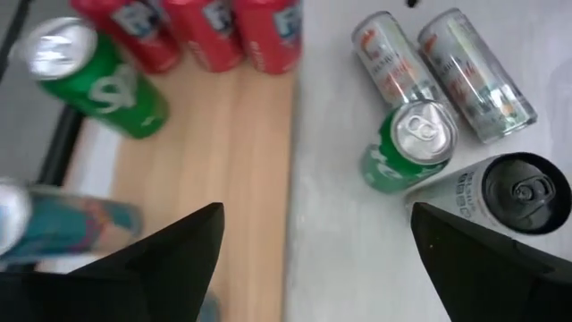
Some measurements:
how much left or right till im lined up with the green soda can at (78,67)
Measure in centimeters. 16.6 left
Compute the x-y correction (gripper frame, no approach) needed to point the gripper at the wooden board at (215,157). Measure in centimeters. 9.0 left, 4.6 down
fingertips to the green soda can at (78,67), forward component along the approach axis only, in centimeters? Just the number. 12.7
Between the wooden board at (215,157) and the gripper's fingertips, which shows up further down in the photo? the gripper's fingertips
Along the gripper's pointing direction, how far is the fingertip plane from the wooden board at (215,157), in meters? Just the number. 0.201
